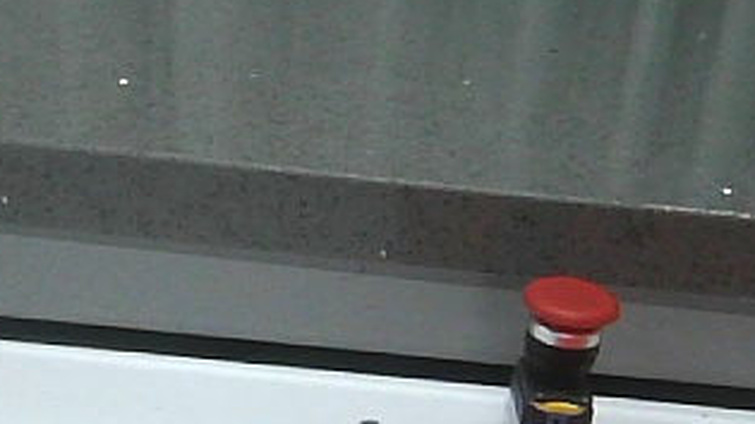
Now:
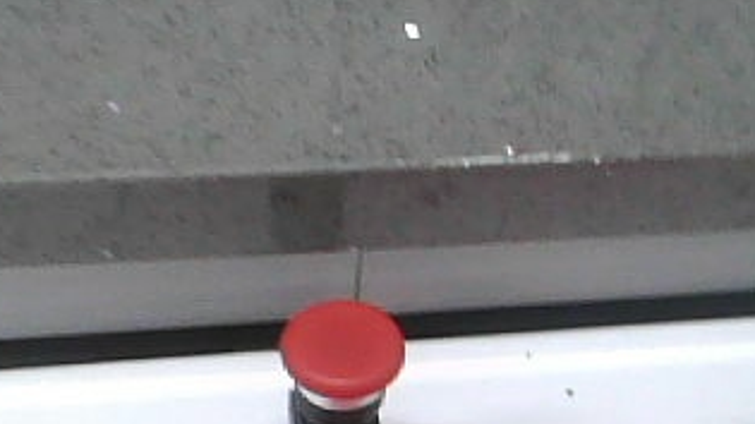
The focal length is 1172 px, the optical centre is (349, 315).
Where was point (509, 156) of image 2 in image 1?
[702, 209]
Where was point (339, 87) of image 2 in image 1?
[567, 171]
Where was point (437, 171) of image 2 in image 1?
[645, 215]
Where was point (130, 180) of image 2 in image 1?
[414, 189]
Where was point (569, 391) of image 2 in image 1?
out of view
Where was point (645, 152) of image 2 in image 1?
out of view
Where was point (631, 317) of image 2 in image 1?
out of view
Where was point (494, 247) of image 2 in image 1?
[681, 309]
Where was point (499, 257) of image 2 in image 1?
[684, 320]
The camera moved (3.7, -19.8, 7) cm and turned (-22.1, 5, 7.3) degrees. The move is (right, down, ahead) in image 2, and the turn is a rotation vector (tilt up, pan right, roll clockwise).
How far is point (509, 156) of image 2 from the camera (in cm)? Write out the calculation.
In image 1: (702, 209)
Lens distortion: small
Without the rotation = (702, 209) rotated by (22.1, -5, -7.3) degrees = (580, -324)
Parallax in y = -324 - 156 = -480 px
Pixels from centre = -324 - 315 = -639 px
Depth = (focal length × move down - pixels from centre × move ahead) / parallax = (1172 × (-19.8) - (-639) × 7) / (-480) = (-23205.6 - (-4473)) / (-480) = -18732.6 / (-480) = 39.0 cm
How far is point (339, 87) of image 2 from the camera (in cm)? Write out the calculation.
In image 1: (567, 171)
Lens distortion: small
Without the rotation = (567, 171) rotated by (22.1, -5, -7.3) degrees = (430, -356)
Parallax in y = -356 - 87 = -443 px
Pixels from centre = -356 - 315 = -671 px
Depth = (focal length × move down - pixels from centre × move ahead) / parallax = (1172 × (-19.8) - (-671) × 7) / (-443) = (-23205.6 - (-4697)) / (-443) = -18508.6 / (-443) = 41.8 cm
